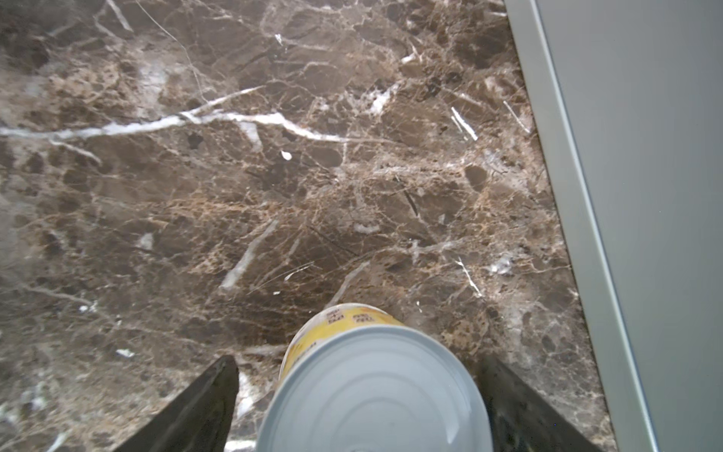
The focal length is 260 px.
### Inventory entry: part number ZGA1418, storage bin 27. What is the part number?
The part number is ZGA1418.

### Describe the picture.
A container with a pale round lid and a yellow label is seen from above between dark gripper fingers, over a brown marbled surface with a grey panel on the right.

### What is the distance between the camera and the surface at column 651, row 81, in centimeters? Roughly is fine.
~12 cm.

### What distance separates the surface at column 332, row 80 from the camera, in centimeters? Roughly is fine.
~16 cm.

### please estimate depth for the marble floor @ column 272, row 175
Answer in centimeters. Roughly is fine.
~15 cm.

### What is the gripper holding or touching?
A container with a pale round lid and a yellow label is between its dark fingers.

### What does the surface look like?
It is a brown marble-like surface with white veins.

